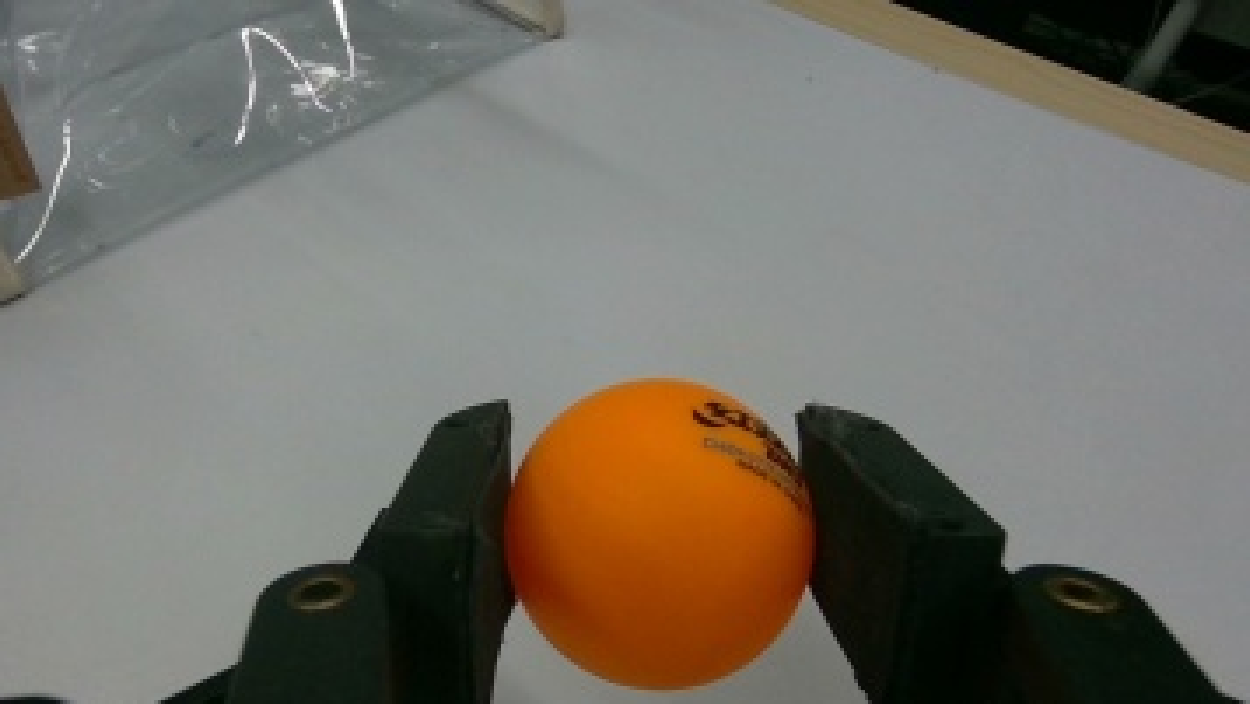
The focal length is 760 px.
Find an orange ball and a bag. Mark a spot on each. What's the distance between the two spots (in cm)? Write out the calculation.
Orange ball: pixel (660, 530), depth ≈ 8.1 cm
Bag: pixel (187, 106), depth ≈ 29.8 cm
Difference in the image plane ≈ 21.5 cm
Depth difference = 29.8 - 8.1 = 21.7 cm
Straight-line distance = sqrt(difference in the image plane^2 + depth difference^2) = sqrt(21.5^2 + 21.7^2) = 30.5 cm
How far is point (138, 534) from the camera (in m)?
0.181
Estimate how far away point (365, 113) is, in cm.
29.9
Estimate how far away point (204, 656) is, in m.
0.163
